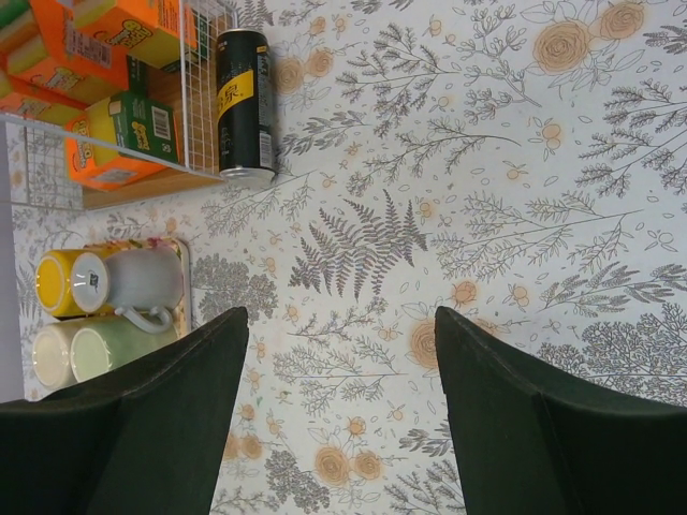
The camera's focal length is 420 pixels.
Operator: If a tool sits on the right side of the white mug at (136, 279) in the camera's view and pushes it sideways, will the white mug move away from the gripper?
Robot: yes
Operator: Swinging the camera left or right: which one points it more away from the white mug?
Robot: right
